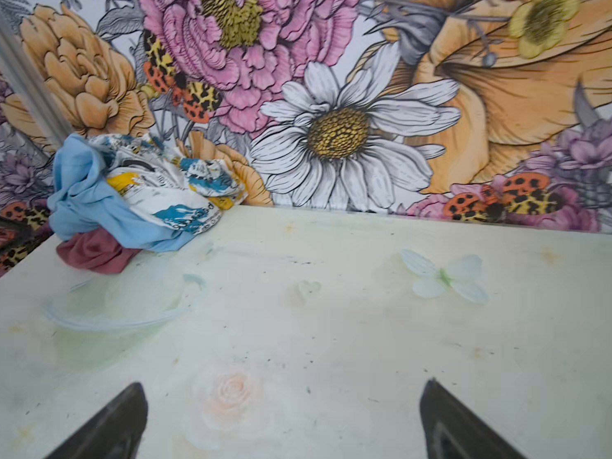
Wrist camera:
### Is the rose-red cloth at (91, 251) broader than 0.051 meters?
yes

### In which horizontal direction must the rose-red cloth at (91, 251) be translated to be centred in the frame?
right

